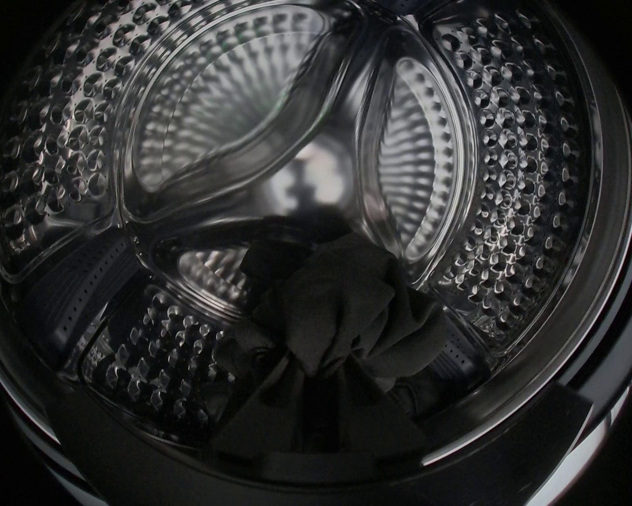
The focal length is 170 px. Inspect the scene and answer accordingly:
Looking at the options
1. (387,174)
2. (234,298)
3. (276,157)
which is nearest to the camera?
(276,157)

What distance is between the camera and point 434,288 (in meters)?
0.257

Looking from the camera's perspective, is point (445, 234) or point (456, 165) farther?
point (445, 234)

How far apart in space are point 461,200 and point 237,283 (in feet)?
1.199

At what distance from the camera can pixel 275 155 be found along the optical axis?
13.5 cm

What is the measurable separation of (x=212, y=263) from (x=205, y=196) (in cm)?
9.5

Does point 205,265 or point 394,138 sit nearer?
point 394,138

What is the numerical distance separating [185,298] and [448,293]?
1.345 ft

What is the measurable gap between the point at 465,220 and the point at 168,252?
0.430 metres

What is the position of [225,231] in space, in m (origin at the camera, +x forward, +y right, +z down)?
(0.171, -0.096, -0.023)

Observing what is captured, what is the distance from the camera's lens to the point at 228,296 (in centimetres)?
23.9

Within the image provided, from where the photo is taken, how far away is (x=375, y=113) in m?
0.133

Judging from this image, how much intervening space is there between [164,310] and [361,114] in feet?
1.074

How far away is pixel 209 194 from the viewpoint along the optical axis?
149 mm

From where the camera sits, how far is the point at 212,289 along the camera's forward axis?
0.749 feet

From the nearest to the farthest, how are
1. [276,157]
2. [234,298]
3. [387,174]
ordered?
[276,157]
[387,174]
[234,298]

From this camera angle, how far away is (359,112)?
127 mm

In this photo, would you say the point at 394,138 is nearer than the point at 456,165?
Yes

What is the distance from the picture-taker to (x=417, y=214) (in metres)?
0.228

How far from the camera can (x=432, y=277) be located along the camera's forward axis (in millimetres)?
263

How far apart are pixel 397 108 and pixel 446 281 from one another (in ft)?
0.851

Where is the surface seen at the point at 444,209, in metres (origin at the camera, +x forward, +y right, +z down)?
(0.232, 0.209, -0.071)

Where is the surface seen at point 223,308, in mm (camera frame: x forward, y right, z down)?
(241, -144, 87)
